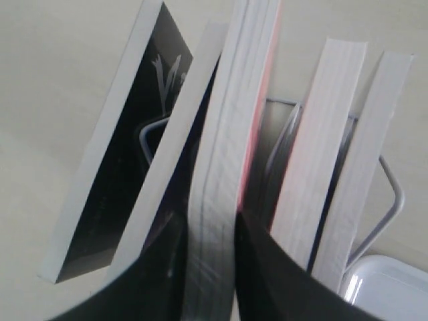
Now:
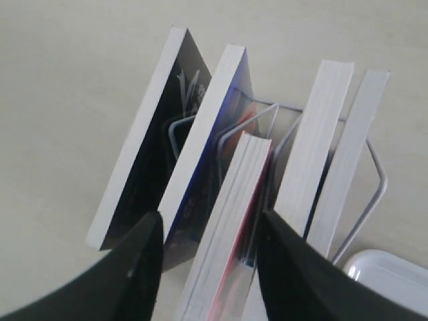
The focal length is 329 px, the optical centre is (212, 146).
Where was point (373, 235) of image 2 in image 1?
[375, 237]
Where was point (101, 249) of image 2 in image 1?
[58, 281]
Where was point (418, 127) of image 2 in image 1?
[423, 119]
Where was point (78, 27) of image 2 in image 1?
[51, 11]
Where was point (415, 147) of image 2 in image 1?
[420, 141]
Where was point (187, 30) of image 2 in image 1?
[163, 3]
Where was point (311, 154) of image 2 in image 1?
[316, 158]
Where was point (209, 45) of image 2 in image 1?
[195, 30]
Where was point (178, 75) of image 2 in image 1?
[154, 61]
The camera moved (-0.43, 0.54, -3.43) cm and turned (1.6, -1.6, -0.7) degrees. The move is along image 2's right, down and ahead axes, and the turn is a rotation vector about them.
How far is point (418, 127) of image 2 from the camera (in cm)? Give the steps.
Match in image 1: (423, 119)
Lens distortion: small
Without the rotation = (423, 119) rotated by (-1.6, 1.6, 0.7) degrees = (436, 130)
Parallax in x = 436 − 418 = 18 px
Pixels from centre = 436 − 212 = 224 px
Depth = (focal length × move right − pixels from centre × move ahead) ÷ parallax = (329 × (-0.43) − 224 × (-3.43)) ÷ 18 = (-141.47 − (-768.32)) ÷ 18 = 626.85 ÷ 18 = 34.8 cm
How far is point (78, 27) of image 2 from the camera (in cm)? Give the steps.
Match in image 1: (51, 11)
Lens distortion: small
Without the rotation = (51, 11) rotated by (-1.6, 1.6, 0.7) degrees = (65, 21)
Parallax in x = 65 − 78 = -13 px
Pixels from centre = 65 − 212 = -147 px
Depth = (focal length × move right − pixels from centre × move ahead) ÷ parallax = (329 × (-0.43) − (-147) × (-3.43)) ÷ (-13) = (-141.47 − 504.21) ÷ (-13) = -645.68 ÷ (-13) = 49.7 cm
